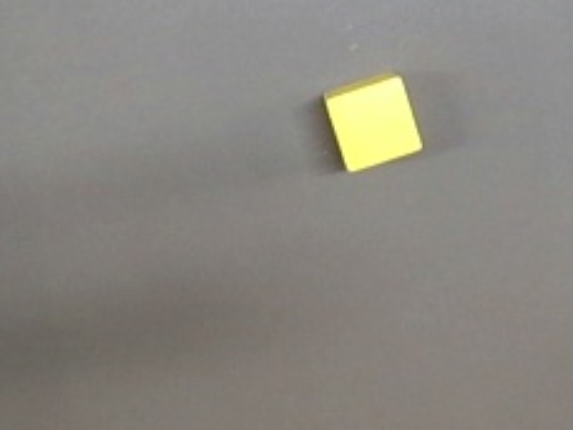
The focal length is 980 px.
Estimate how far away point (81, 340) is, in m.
0.680
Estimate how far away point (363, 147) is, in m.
0.621
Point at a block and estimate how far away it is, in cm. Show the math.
Pixel: (375, 121)
Endpoints: (360, 84), (386, 163)
Span in the image = sqrt((386 - 360)^2 + (163 - 84)^2) = 83 px
True span: about 5.3 cm
Depth = focal length * true span / span in the image = 980 * 5.3 / 83 = 62.6 cm
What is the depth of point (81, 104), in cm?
65.4
